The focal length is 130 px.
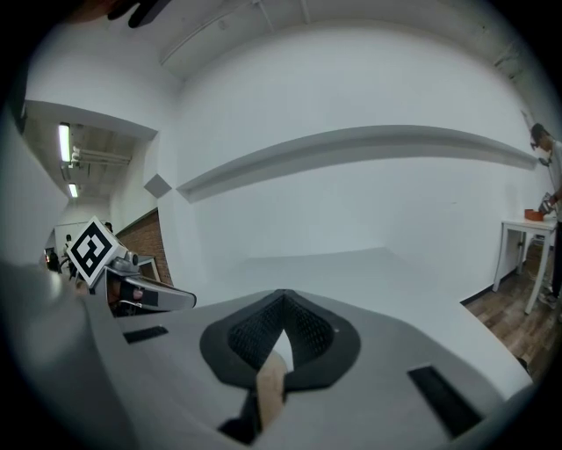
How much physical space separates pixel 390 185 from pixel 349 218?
38.1 cm

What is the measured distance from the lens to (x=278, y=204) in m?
1.01

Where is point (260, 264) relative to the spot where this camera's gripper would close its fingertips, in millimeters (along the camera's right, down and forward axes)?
(-142, 243, 815)

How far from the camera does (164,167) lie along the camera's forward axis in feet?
3.44

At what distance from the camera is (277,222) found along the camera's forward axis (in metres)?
1.02

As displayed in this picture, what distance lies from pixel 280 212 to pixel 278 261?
1.210ft

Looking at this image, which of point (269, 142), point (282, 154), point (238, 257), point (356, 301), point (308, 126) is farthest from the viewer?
point (238, 257)

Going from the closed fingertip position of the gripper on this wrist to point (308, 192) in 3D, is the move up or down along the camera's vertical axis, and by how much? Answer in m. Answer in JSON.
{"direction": "up", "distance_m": 0.277}

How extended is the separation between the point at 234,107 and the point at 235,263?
1.40 m

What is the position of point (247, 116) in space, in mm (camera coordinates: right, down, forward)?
(-266, -843, 853)

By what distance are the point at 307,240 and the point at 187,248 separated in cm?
125.0

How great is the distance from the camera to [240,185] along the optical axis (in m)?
1.10

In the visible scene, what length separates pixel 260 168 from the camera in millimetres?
1025

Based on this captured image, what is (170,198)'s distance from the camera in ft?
3.85

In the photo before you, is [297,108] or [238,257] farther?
[238,257]

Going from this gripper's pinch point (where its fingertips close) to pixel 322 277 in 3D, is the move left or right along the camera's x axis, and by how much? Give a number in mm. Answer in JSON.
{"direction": "right", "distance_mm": 211}

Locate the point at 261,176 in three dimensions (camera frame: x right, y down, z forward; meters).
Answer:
(-0.161, -0.386, 1.029)

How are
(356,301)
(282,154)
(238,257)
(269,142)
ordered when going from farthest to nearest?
1. (238,257)
2. (282,154)
3. (269,142)
4. (356,301)

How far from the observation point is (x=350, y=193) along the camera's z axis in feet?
2.76

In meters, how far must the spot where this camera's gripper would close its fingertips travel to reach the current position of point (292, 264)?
0.77

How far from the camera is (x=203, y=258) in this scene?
4.384 feet

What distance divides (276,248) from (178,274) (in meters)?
1.24

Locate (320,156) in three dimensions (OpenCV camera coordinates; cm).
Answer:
(28.9, -49.3, 87.7)

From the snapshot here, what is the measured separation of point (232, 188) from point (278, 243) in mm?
635

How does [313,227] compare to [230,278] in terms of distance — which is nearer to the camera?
[230,278]

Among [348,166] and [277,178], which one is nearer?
[348,166]

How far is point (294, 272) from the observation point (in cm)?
71.4
